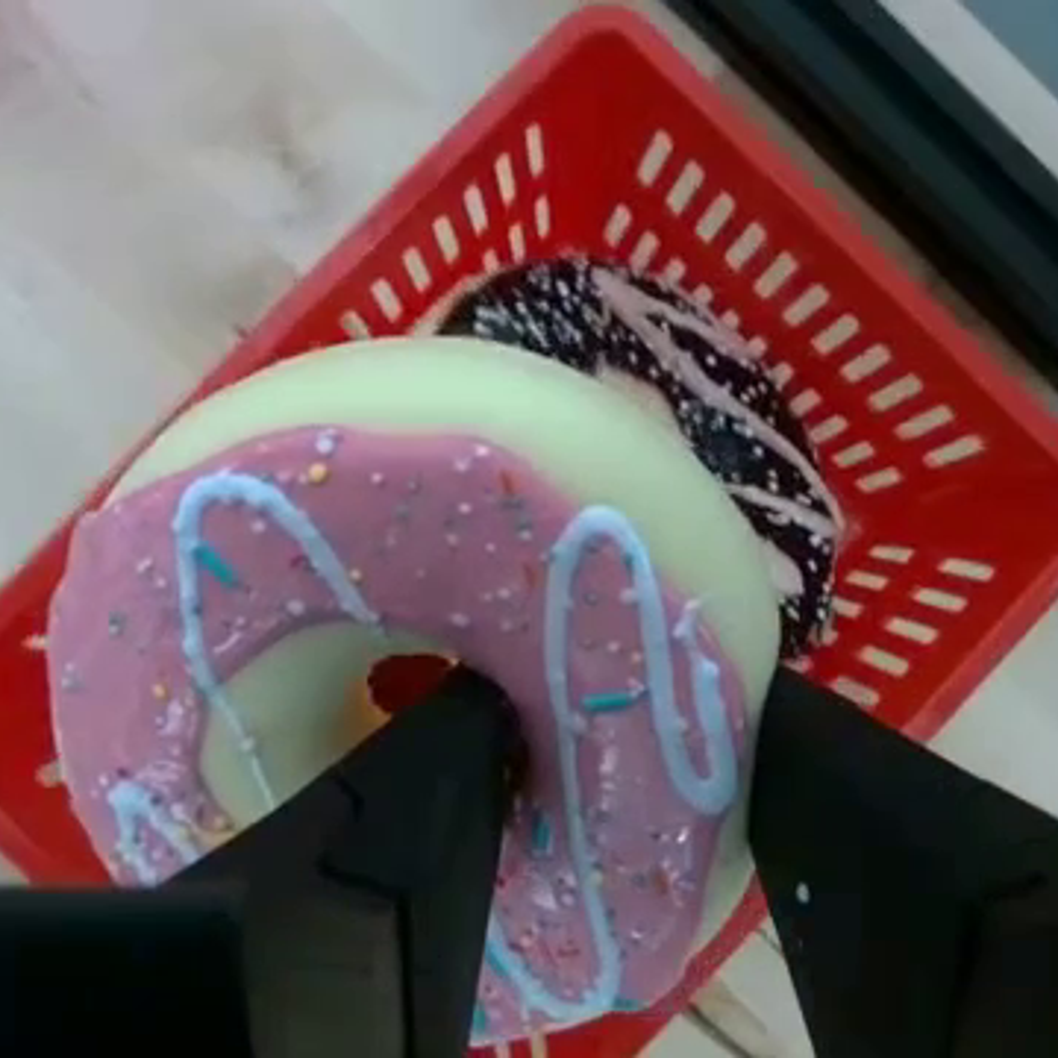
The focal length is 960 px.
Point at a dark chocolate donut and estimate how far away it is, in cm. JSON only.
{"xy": [695, 371], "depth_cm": 16.1}
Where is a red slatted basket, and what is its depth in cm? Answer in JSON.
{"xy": [974, 504], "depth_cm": 15.8}
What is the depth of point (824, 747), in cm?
8.2
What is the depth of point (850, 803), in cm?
7.5
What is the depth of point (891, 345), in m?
0.147
